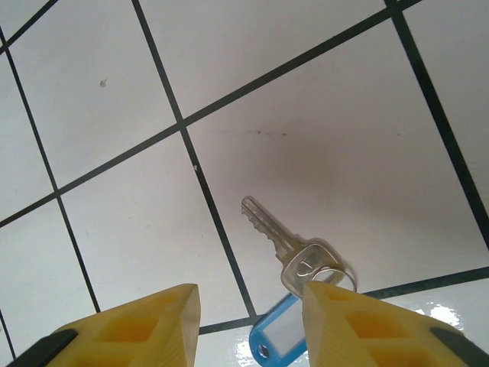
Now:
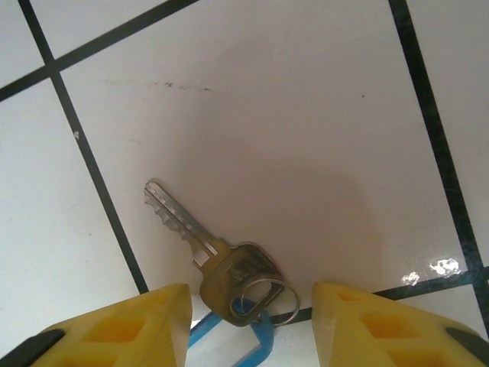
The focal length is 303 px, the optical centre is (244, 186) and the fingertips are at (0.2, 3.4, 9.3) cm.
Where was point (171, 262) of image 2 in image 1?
[260, 256]
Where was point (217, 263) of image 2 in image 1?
[293, 256]
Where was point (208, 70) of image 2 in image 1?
[285, 121]
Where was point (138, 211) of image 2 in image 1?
[237, 219]
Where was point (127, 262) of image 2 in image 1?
[228, 257]
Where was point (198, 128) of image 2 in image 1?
[279, 160]
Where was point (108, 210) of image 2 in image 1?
[215, 220]
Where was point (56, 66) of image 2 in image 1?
[184, 123]
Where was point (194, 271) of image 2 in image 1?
[277, 262]
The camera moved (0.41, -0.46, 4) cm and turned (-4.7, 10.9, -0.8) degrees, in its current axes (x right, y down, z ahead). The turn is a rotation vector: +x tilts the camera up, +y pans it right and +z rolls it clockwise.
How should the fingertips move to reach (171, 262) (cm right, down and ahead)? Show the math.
Match in image 1: (260, 256)
Lens distortion: small
Without the rotation = (260, 256) rotated by (4.7, -10.9, 0.8) degrees = (201, 230)
Disparity in y = 230 - 262 = -32 px
Pixels from centre = 230 - 186 = 44 px
Depth = (focal length * move down - pixels from centre * move ahead) / disparity = (303 * (-0.46) - 44 * 4) / (-32) = (-139.38 - 176) / (-32) = -315.38 / (-32) = 9.9 cm
Right of the camera = (x - centre x) * depth / focal length = (171 - 244) * 9.9 / 303 = -2.4 cm
Down from the camera = (y - centre y) * depth / focal length = (262 - 186) * 9.9 / 303 = 2.5 cm
Offset = (right, down, depth) - fingertips = (-2.4, 2.5, 9.9) - (0.2, 3.4, 9.3) = (-2.6, -0.9, 0.6) cm
Between the fingers? maybe
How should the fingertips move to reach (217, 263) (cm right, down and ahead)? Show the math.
Match in image 1: (293, 256)
Lens distortion: small
Without the rotation = (293, 256) rotated by (4.7, -10.9, 0.8) degrees = (234, 230)
Disparity in y = 230 - 263 = -33 px
Pixels from centre = 230 - 186 = 44 px
Depth = (focal length * move down - pixels from centre * move ahead) / disparity = (303 * (-0.46) - 44 * 4) / (-33) = (-139.38 - 176) / (-33) = -315.38 / (-33) = 9.6 cm
Right of the camera = (x - centre x) * depth / focal length = (217 - 244) * 9.6 / 303 = -0.9 cm
Down from the camera = (y - centre y) * depth / focal length = (263 - 186) * 9.6 / 303 = 2.4 cm
Offset = (right, down, depth) - fingertips = (-0.9, 2.4, 9.6) - (0.2, 3.4, 9.3) = (-1.1, -1.0, 0.3) cm
Between the fingers? maybe
